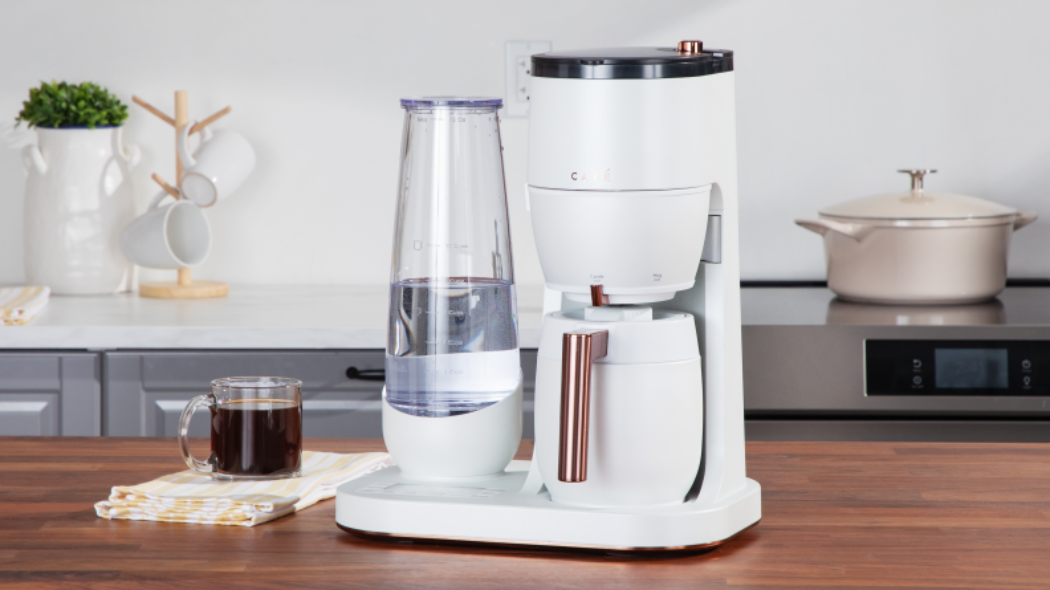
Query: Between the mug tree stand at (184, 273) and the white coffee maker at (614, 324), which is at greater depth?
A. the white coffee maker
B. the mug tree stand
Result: B
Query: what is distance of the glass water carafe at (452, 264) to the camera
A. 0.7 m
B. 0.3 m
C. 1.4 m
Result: C
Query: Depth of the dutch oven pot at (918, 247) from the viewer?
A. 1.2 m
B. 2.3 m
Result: B
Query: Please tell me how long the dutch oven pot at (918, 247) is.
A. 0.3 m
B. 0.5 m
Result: A
